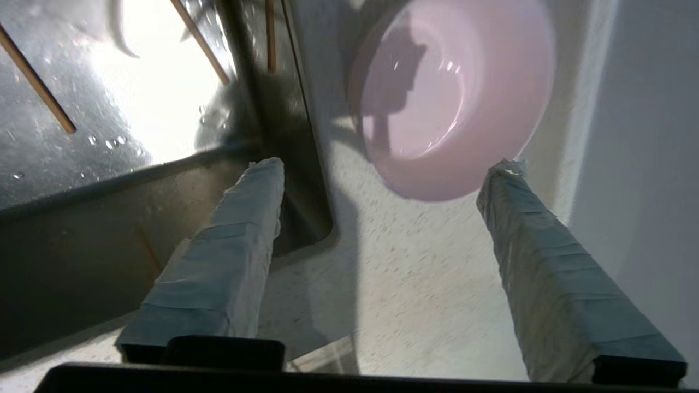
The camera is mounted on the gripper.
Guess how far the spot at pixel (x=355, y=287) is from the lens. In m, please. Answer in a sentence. In camera coordinates, the spot at pixel (x=355, y=287) has a depth of 0.281 m.
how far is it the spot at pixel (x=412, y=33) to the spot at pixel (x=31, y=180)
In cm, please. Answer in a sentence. From the spot at pixel (x=412, y=33) to the spot at pixel (x=31, y=180) it is 38.5 cm.
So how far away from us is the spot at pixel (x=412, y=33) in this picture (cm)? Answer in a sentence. Relative to the camera, the spot at pixel (x=412, y=33) sits at a depth of 20.5 cm.
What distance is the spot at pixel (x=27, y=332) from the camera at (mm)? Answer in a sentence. The spot at pixel (x=27, y=332) is at a depth of 235 mm.
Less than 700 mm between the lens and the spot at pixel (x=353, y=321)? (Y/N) Y
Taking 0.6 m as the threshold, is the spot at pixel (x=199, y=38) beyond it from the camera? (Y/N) N
